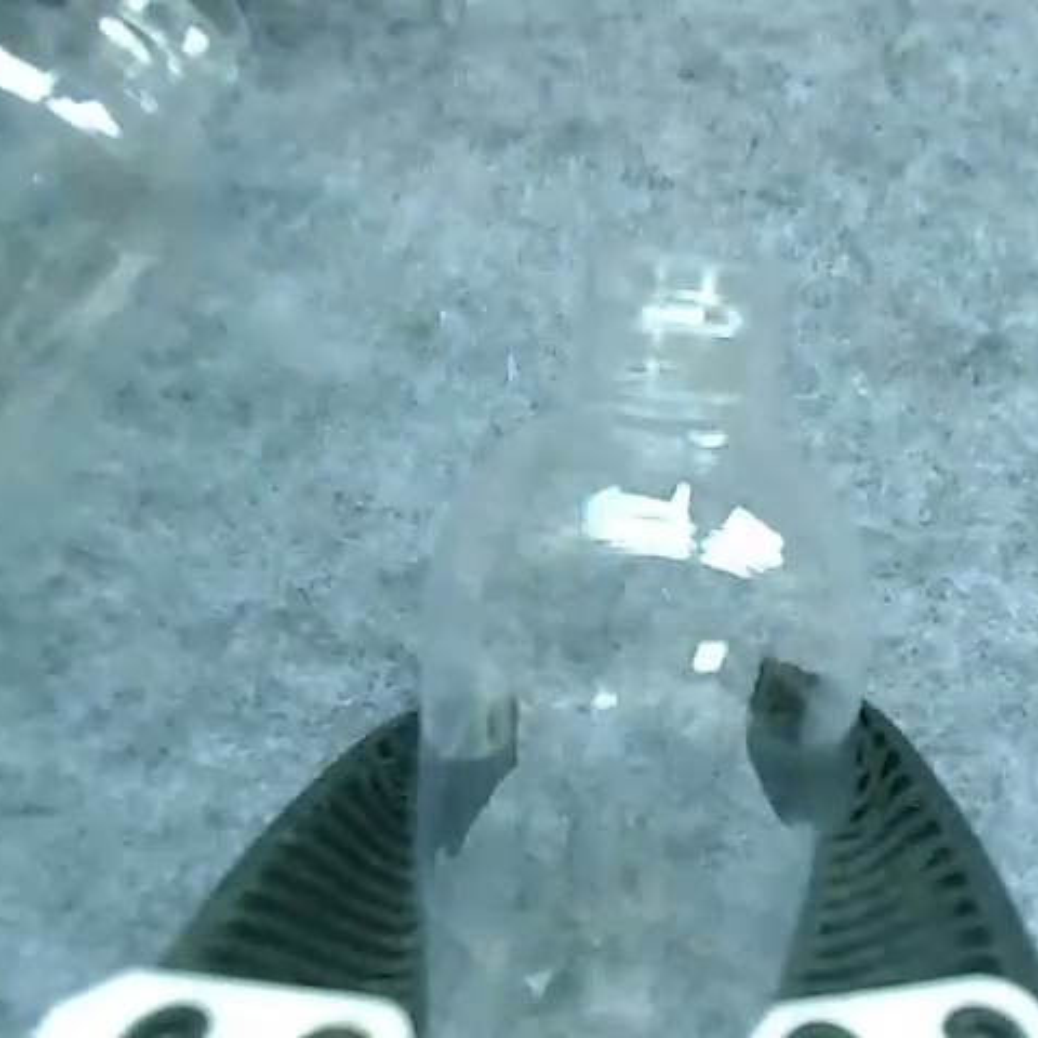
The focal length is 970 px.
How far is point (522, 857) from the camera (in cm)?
13.1
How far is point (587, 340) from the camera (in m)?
0.15
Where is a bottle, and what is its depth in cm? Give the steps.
Position in the image: (645, 643)
Edge pixels: (422, 645), (863, 645)
Span in the image = 863 - 422 = 441 px
True span ≈ 6.4 cm
Depth = focal length · true span / span in the image = 970 · 6.4 / 441 = 14.1 cm
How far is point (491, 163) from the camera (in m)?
0.15
